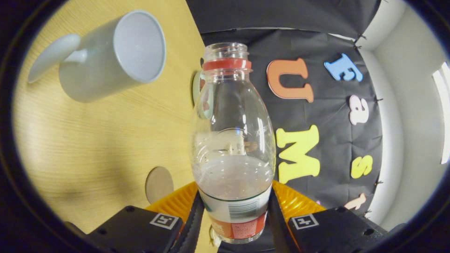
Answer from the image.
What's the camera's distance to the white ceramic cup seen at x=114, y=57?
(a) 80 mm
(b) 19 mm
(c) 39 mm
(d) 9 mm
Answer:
(a)
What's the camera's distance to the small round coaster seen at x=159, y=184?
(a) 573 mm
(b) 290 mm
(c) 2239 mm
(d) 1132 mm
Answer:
(b)
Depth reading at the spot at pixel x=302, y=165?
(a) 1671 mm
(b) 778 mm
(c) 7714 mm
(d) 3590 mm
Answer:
(b)
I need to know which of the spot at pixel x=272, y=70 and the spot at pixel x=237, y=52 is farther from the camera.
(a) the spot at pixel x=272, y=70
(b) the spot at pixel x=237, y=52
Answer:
(a)
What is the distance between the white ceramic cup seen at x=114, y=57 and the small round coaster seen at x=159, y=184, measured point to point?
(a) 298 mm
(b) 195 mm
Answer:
(a)
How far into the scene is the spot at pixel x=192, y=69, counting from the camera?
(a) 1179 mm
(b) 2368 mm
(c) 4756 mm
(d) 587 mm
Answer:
(d)
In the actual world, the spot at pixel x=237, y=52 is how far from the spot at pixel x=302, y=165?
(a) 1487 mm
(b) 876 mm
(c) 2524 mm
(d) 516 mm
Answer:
(b)
